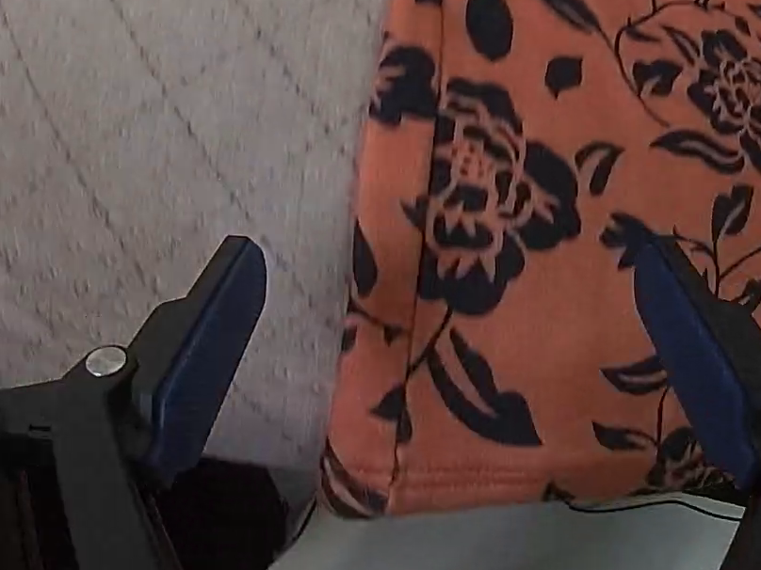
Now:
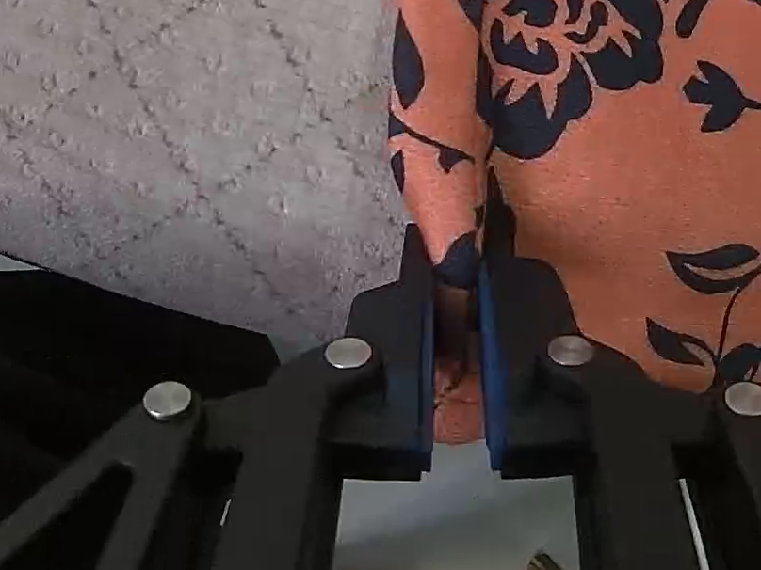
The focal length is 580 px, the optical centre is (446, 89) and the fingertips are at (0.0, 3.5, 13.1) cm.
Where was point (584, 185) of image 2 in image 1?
[524, 329]
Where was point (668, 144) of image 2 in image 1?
[591, 284]
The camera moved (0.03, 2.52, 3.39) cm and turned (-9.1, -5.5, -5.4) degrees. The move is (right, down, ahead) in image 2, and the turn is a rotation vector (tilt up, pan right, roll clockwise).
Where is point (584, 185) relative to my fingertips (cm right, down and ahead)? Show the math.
Same point in image 1: (524, 329)
Lens distortion: too large to triangulate
Estimated depth: about 12.9 cm
Right of the camera = (x - centre x) * depth / focal length = (584 - 446) * 12.9 / 580 = 3.1 cm
Down from the camera = (y - centre y) * depth / focal length = (185 - 89) * 12.9 / 580 = 2.1 cm
Offset = (right, down, depth) - fingertips = (3.1, 2.1, 12.9) - (0.0, 3.5, 13.1) = (3.1, -1.4, -0.2) cm
If I closed now, would that point be between the fingertips? maybe
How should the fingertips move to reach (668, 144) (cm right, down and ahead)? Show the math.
Same point in image 1: (591, 284)
Lens distortion: too large to triangulate
Estimated depth: about 13.8 cm
Right of the camera: about 5.6 cm
Down from the camera: about 1.4 cm
Offset = (right, down, depth) - fingertips = (5.6, 1.4, 13.8) - (0.0, 3.5, 13.1) = (5.6, -2.1, 0.7) cm
If I closed now, would that point be between the fingertips? no
